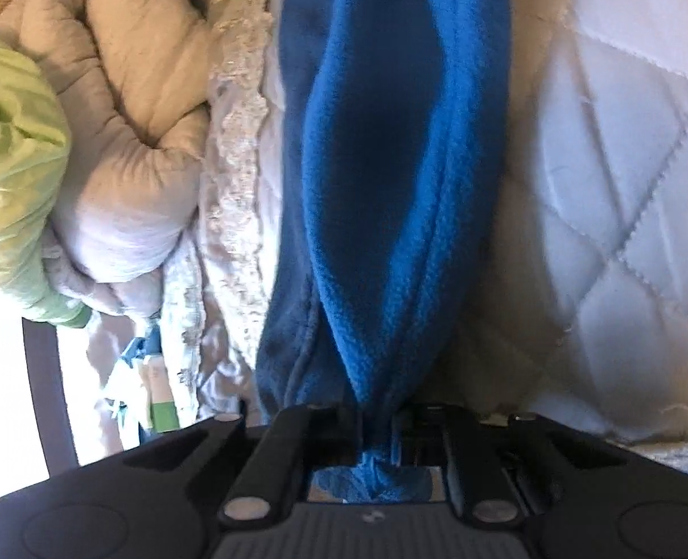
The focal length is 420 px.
d(the surface at x=73, y=441, the surface at x=259, y=28) (centimetres) = 139
the surface at x=477, y=152 depth (centimetres) = 10
the surface at x=489, y=360 to the surface at x=39, y=268 straight line (centimetres) = 51
camera range to the surface at x=39, y=268 (centimetres) = 42
